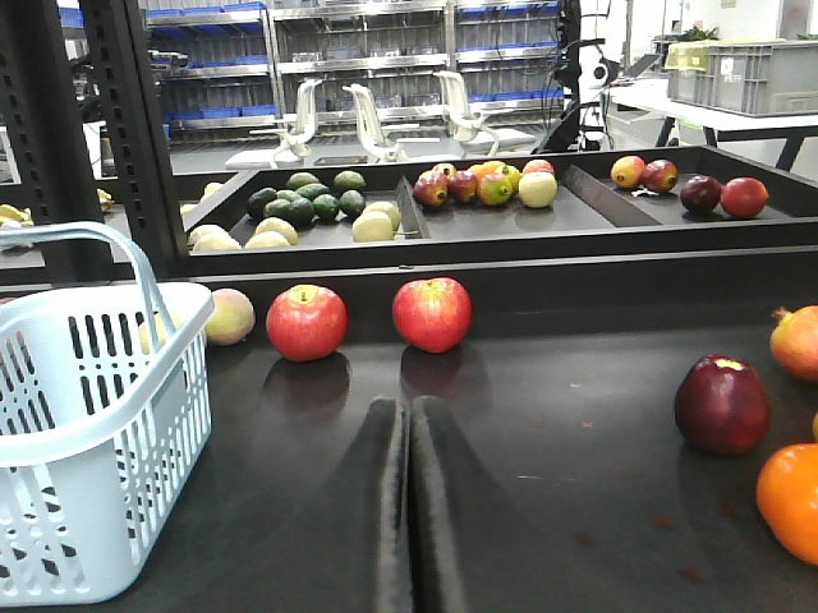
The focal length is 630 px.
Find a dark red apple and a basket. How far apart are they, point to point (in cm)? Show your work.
Dark red apple: pixel (722, 404), depth ~ 52.8 cm
Basket: pixel (90, 423), depth ~ 38.3 cm
Offset in the image plane ~ 45.2 cm
Depth offset = 52.8 - 38.3 = 14.5 cm
Total distance = sqrt(offset in the image plane**2 + depth offset**2) = sqrt(45.2**2 + 14.5**2) = 47.5 cm
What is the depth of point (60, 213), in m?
0.887
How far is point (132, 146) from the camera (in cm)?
84.5
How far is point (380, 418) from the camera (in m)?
0.116
